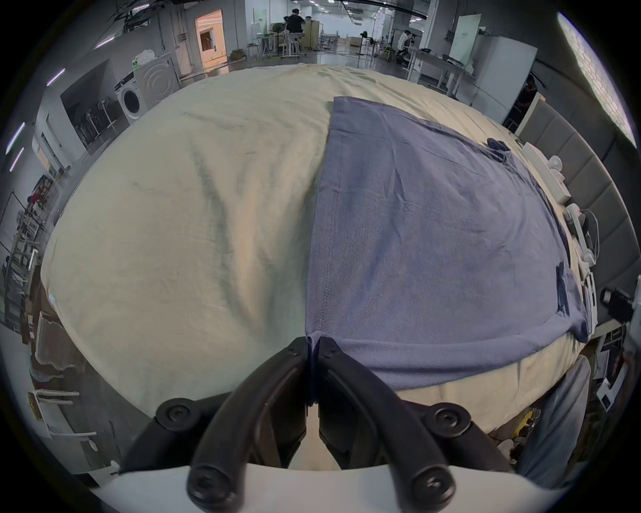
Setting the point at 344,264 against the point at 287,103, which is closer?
the point at 344,264

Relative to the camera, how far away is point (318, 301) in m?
0.153

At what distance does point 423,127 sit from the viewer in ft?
0.961

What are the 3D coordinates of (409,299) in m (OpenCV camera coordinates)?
(0.083, 0.040, 0.162)

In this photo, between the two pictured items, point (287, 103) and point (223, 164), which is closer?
point (223, 164)

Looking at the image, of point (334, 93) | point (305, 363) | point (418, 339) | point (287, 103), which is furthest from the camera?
point (334, 93)

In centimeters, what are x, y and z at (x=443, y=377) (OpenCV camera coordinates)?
(12.0, 11.8, 13.5)

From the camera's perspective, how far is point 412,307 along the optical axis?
0.522 feet

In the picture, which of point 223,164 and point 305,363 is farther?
point 223,164

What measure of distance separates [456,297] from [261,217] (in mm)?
215

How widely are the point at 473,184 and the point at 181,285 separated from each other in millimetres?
414

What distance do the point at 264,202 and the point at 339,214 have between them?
7.7 cm

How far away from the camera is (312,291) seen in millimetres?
156

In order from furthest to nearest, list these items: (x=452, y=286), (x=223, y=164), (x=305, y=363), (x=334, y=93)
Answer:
(x=334, y=93) → (x=223, y=164) → (x=452, y=286) → (x=305, y=363)

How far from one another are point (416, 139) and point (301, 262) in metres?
0.297

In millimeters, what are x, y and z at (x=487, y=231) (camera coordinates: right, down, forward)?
(225, -35, 190)

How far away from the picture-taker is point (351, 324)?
14.8cm

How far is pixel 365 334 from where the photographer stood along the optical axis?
0.146 m

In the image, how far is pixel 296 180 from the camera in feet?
0.642

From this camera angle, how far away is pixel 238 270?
152 millimetres

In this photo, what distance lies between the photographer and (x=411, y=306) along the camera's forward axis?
0.524 ft

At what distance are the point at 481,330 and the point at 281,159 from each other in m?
0.309

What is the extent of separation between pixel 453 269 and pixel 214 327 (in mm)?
239
